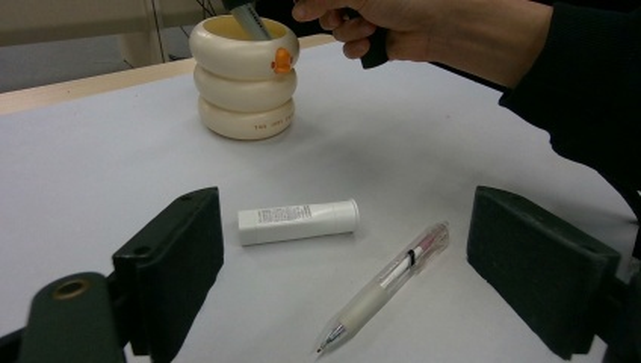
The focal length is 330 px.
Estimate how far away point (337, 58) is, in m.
0.558
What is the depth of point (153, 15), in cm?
147.1
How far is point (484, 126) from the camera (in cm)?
42.9
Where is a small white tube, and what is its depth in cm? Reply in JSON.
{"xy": [298, 223], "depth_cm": 23.6}
